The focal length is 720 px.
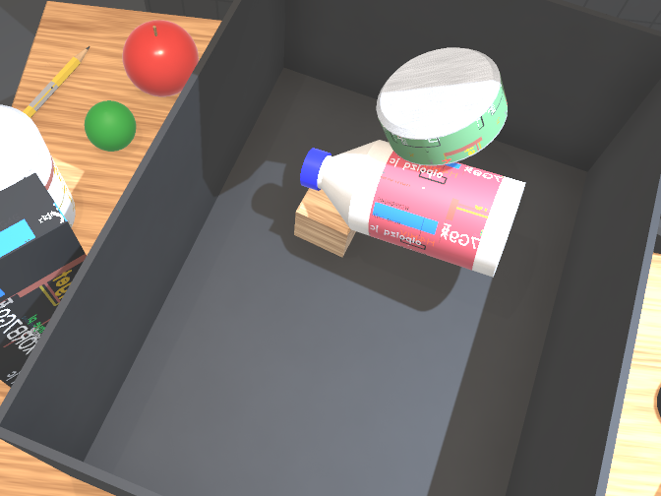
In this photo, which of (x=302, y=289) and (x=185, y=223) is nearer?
(x=185, y=223)

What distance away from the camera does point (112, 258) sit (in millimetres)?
425

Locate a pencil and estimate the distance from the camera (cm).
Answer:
(54,84), 63.7 cm

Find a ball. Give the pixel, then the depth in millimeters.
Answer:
[110, 126], 588 millimeters

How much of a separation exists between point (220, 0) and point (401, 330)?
697 millimetres

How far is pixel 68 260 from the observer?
43.7cm

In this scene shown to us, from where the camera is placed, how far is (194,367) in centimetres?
54.5

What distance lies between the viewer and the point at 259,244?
0.593 metres

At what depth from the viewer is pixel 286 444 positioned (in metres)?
0.527

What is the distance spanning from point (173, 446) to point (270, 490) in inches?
3.05

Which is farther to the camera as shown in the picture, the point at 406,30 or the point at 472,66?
the point at 406,30

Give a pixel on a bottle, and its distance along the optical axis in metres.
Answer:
[419, 203], 0.494 metres

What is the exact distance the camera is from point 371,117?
0.654 metres

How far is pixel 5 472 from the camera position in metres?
0.506

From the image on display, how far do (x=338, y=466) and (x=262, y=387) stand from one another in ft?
0.267

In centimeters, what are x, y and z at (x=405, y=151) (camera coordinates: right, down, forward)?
(5.1, -6.6, 48.9)

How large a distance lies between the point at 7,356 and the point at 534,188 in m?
0.445

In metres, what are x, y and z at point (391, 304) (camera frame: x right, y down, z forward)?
(0.049, 0.045, 0.580)

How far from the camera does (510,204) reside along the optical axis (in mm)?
483

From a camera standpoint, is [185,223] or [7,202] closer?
[7,202]
